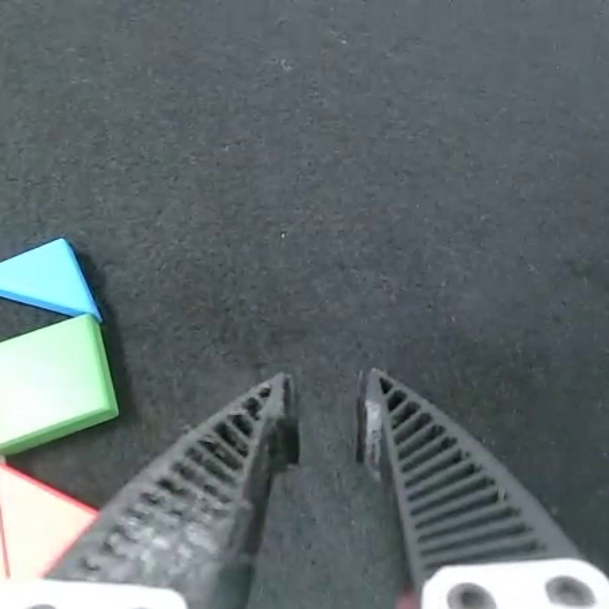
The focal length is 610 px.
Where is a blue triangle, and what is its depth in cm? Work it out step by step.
Location: (35, 280)
Endpoints: (32, 305), (48, 242)
Apparent span = sqrt((48 - 32)^2 + (305 - 242)^2) = 65 px
Real span ≈ 2.2 cm
Distance = focal length * real span / apparent span = 610 * 2.2 / 65 = 20.6 cm
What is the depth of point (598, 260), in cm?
20.3
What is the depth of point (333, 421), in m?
0.185
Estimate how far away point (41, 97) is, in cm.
25.1
